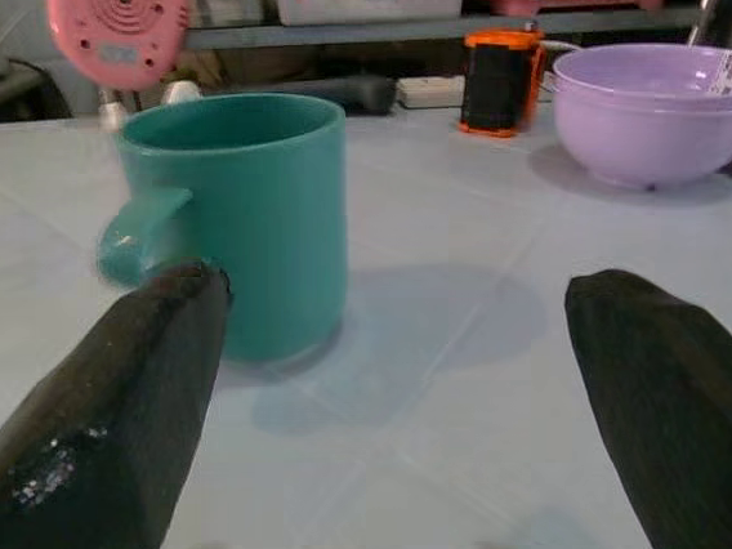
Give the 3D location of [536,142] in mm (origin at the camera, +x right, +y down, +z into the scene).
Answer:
(154, -119, 473)

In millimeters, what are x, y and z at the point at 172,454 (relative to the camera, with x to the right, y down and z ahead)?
(-27, 25, 73)

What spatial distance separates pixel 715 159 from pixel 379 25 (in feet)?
1.317

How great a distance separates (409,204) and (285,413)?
0.203 m

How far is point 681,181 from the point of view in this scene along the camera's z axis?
365 mm

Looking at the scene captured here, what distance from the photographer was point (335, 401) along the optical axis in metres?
0.199

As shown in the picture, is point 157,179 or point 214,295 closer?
point 214,295

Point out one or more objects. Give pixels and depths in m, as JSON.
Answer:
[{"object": "mug", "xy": [251, 219], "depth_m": 0.170}]

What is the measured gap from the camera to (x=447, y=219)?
13.32 inches

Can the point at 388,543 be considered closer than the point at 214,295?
No

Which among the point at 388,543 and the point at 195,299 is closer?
the point at 195,299

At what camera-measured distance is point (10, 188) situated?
41.3 cm

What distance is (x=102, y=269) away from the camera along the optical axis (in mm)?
151

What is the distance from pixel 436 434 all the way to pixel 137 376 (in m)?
0.139

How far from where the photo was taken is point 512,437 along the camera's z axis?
0.597 feet

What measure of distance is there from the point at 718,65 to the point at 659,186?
0.113 m

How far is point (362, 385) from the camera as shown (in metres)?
0.206

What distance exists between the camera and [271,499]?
16.3cm
